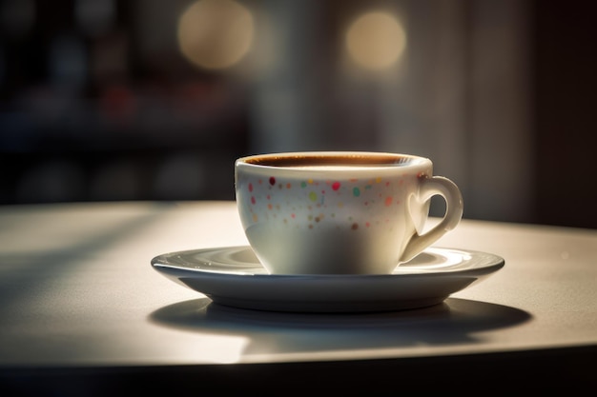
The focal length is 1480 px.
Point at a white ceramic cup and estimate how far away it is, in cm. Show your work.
Position in the image: (339, 210)
Opposite edges: (238, 210), (462, 210)
Apparent size = 462 - 238 = 224 px
Actual size ≈ 9.6 cm
Distance from the camera = focal length × actual size / apparent size = 1480 × 9.6 / 224 = 63.4 cm
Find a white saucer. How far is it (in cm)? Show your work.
Position in the image: (326, 291)
Opposite edges: (154, 268), (498, 268)
Apparent size = 498 - 154 = 344 px
Actual size ≈ 13.7 cm
Distance from the camera = focal length × actual size / apparent size = 1480 × 13.7 / 344 = 58.9 cm
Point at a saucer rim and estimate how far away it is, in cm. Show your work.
Position in the image: (474, 270)
Opposite edges: (151, 262), (503, 265)
Apparent size = √((503 - 151)² + (265 - 262)²) = 352 px
Actual size ≈ 14.7 cm
Distance from the camera = focal length × actual size / apparent size = 1480 × 14.7 / 352 = 61.8 cm
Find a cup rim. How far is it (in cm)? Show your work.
Position in the image: (328, 160)
Opposite edges: (235, 162), (431, 162)
Apparent size = 431 - 235 = 196 px
Actual size ≈ 9.1 cm
Distance from the camera = focal length × actual size / apparent size = 1480 × 9.1 / 196 = 68.7 cm
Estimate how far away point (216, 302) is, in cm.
61.7
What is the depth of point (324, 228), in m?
0.631
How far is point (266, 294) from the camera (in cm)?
58.3
